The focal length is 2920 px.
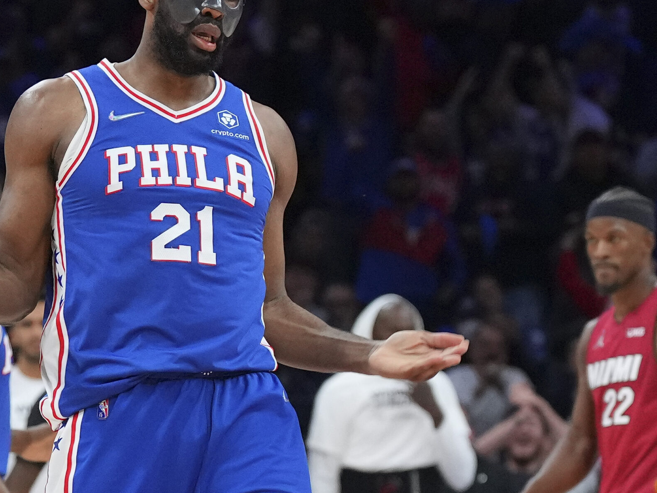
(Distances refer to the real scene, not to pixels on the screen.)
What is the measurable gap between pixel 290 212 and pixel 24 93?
1512 cm

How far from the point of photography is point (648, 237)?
11.8 metres

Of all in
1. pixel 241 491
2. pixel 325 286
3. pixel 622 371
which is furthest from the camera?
pixel 325 286

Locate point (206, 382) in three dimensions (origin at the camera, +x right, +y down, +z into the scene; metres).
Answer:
(-0.29, 0.32, 7.00)

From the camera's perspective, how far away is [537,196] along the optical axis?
68.1 feet

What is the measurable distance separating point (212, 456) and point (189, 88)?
46.1 inches

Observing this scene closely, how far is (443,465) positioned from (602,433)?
4602mm

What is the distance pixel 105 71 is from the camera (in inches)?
297

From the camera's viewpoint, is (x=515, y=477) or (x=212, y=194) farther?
(x=515, y=477)

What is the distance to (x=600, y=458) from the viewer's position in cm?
1269

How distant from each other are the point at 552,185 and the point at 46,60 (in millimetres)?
4246

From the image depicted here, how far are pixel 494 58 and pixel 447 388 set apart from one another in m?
7.08

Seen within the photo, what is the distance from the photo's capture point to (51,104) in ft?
23.8

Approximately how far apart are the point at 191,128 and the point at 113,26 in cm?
1598

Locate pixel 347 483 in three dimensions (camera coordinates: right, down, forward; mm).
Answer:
(104, 1293, 15943)

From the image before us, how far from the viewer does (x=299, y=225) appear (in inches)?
819

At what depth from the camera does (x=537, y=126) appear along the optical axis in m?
22.0

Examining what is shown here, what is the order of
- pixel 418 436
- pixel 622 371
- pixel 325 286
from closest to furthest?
pixel 622 371 < pixel 418 436 < pixel 325 286

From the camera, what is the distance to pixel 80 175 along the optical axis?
23.3 ft

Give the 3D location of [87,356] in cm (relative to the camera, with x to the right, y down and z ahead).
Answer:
(-57, 26, 695)

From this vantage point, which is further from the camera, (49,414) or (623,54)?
(623,54)

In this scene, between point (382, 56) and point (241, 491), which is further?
point (382, 56)

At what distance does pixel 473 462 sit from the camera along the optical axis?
16.1 meters
